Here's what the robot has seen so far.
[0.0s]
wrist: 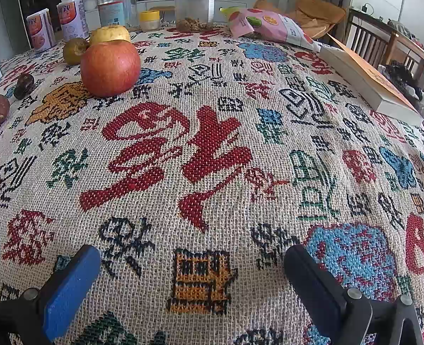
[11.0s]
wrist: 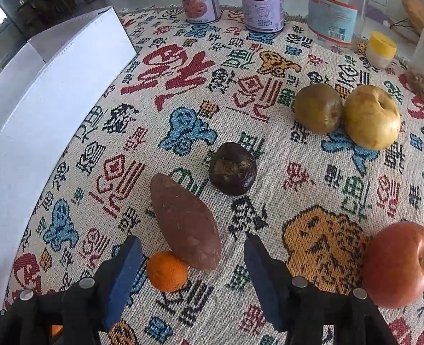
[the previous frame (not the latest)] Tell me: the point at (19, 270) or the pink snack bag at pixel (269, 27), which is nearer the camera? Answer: The point at (19, 270).
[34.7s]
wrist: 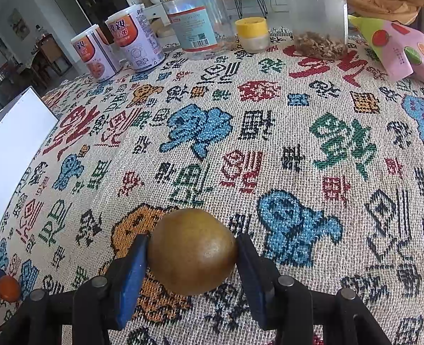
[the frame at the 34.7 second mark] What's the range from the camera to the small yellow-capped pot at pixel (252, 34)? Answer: 25.0 centimetres.
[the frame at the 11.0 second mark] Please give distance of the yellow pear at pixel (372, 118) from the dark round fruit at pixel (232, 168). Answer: 13.0 centimetres.
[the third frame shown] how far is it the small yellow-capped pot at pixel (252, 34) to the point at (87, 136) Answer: 26.6 centimetres.
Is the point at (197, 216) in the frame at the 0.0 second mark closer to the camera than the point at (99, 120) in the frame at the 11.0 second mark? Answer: Yes.
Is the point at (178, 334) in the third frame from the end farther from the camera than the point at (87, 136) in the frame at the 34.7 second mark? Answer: No.
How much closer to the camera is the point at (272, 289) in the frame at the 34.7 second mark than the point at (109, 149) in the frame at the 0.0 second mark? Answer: 8.1 centimetres.
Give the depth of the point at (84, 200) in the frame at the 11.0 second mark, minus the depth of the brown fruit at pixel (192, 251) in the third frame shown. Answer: 11.1 centimetres.
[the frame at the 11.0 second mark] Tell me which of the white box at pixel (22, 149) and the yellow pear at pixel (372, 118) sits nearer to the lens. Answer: The yellow pear.
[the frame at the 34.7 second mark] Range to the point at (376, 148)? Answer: 14.0 centimetres.
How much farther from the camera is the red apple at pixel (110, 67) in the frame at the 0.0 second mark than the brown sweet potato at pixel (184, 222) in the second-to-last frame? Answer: 2.3 centimetres.
